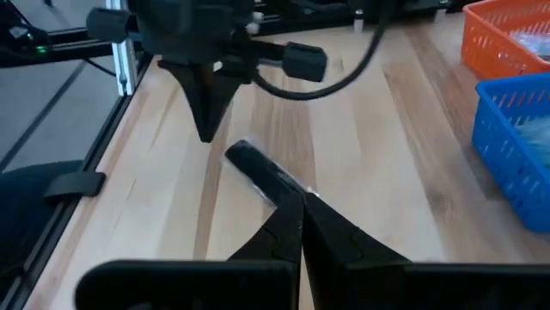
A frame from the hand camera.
The surface at (x=373, y=132) is at a depth of 27cm.
Of the surface at (x=118, y=127) and the surface at (x=326, y=24), the more distant from the viewpoint is the surface at (x=326, y=24).
The 3D distance between the surface at (x=136, y=165) and the surface at (x=379, y=262) comes to 29cm.
The 3D distance between the surface at (x=373, y=132) and the surface at (x=89, y=180) comes to 29cm.
Checking the surface at (x=89, y=180) against the surface at (x=402, y=177), the farther from the camera turns out to be the surface at (x=89, y=180).
The surface at (x=326, y=24) and the surface at (x=402, y=177) are 26cm apart.
From the lens, the surface at (x=136, y=165) is about 29cm away.
The photo places the surface at (x=379, y=262) at a depth of 6cm.
